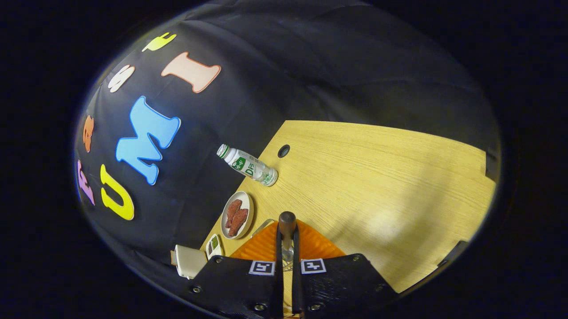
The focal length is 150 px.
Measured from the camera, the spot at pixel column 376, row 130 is 26 centimetres away.
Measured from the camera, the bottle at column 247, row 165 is 36 centimetres away.
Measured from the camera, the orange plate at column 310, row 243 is 10 centimetres away.
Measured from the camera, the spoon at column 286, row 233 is 11 centimetres away.
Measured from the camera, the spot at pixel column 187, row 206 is 51 centimetres away.
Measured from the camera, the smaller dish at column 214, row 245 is 44 centimetres away.
